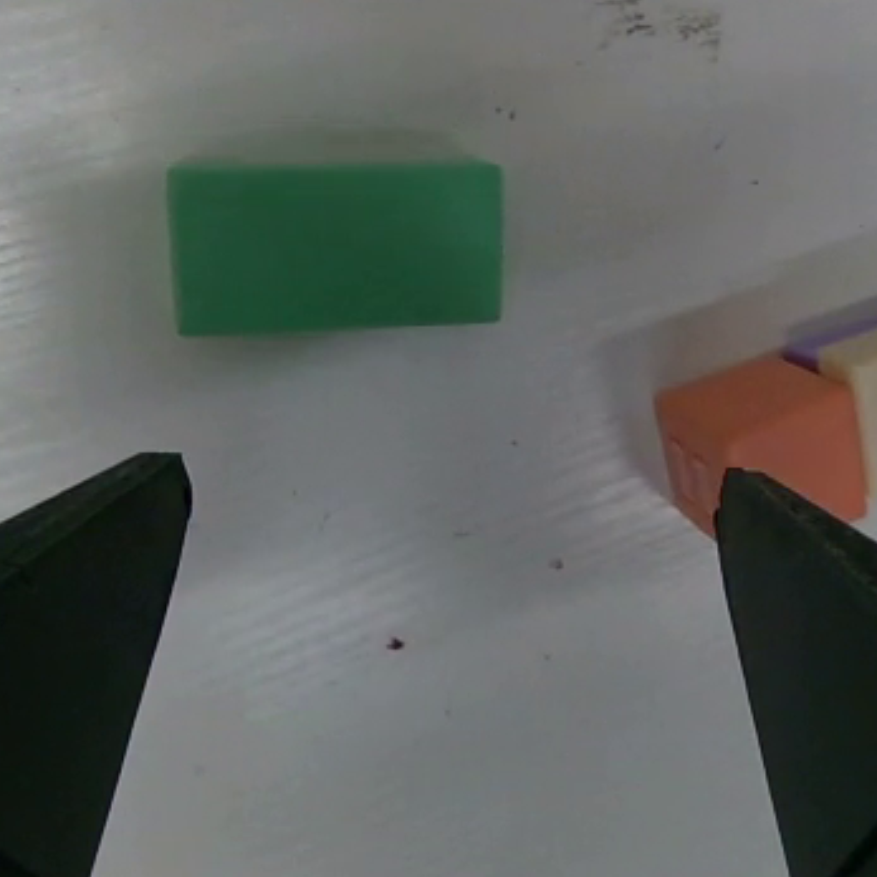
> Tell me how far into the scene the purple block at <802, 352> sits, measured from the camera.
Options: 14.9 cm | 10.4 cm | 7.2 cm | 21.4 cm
21.4 cm
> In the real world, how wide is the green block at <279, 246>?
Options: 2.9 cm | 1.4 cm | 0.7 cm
2.9 cm
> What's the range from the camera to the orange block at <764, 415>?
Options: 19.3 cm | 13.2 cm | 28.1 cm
19.3 cm
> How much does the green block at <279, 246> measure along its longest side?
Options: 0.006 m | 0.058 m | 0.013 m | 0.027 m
0.058 m
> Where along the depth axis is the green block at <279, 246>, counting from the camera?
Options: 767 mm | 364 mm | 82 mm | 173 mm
173 mm
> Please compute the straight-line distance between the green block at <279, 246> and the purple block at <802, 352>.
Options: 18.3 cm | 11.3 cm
11.3 cm
